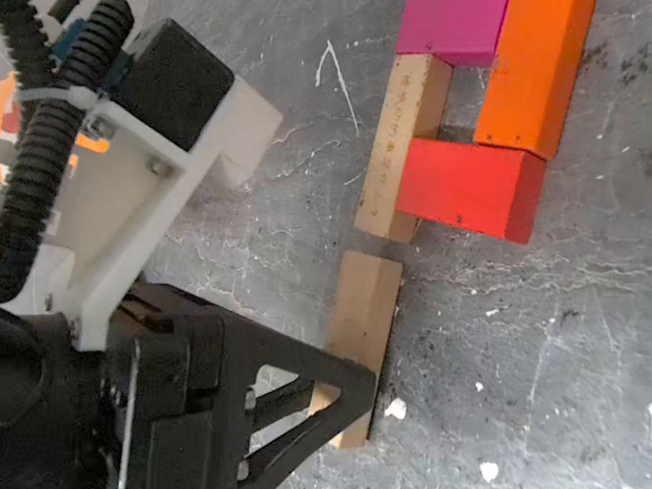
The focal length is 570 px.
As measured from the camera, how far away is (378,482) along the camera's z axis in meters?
0.245

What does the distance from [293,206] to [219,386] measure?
158mm

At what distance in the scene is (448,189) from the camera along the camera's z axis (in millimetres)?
216

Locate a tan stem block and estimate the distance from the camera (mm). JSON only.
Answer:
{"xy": [401, 147], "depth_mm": 243}

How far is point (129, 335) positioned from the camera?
178 mm

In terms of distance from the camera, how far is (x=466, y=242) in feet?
0.735

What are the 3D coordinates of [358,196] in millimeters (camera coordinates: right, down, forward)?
(18, -22, 287)

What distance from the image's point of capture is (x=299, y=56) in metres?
0.358

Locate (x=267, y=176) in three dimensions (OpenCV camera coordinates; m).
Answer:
(-0.032, -0.039, 0.366)

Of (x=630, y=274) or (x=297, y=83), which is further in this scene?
(x=297, y=83)

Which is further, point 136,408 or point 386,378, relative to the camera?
point 386,378

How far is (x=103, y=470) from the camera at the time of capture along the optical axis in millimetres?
183

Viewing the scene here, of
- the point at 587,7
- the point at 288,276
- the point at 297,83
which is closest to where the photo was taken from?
the point at 587,7

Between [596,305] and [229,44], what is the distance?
1.148 ft

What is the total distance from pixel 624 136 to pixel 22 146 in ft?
0.575

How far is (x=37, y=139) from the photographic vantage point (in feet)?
0.560

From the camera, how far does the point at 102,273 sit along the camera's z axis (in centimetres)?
19.1

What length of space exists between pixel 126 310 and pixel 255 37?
0.260 meters
